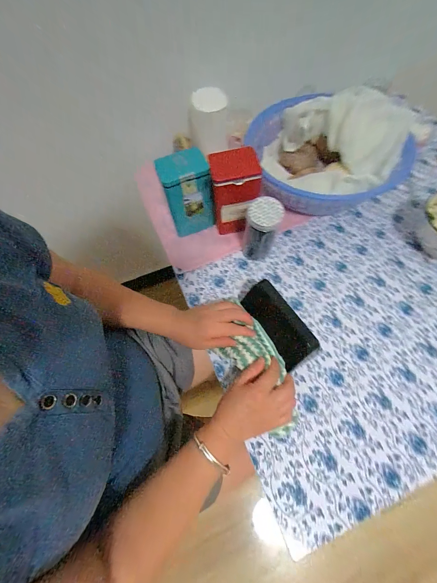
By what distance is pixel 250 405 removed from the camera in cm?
32.4

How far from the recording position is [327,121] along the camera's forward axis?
0.48m

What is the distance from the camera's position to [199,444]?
305mm

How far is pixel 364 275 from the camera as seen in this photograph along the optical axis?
0.47 metres

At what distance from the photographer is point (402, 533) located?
88.6 cm

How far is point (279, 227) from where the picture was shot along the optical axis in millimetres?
519

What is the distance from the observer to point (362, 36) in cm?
45.5

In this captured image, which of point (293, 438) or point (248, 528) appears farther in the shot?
point (248, 528)

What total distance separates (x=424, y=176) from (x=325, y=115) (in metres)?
0.30

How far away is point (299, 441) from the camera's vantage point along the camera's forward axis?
35.7cm

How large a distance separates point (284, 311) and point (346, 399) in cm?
16.7

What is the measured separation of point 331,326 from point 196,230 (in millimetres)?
322

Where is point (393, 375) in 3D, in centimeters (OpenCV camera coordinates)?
(27.7, 13.2, 38.9)

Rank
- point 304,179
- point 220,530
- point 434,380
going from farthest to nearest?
point 220,530 > point 304,179 > point 434,380

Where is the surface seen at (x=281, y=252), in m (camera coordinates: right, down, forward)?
(0.127, -0.078, 0.496)

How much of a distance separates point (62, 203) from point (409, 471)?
84.1 centimetres

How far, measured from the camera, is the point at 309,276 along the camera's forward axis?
0.47m

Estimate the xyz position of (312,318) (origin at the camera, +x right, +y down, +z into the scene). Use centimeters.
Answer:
(16.7, 4.8, 43.7)

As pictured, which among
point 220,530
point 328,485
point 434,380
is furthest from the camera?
point 220,530

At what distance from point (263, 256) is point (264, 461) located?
34.4 cm

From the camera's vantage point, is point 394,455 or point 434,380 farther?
point 434,380

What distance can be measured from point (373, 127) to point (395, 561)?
1340mm

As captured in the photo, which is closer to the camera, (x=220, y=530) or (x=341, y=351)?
(x=341, y=351)
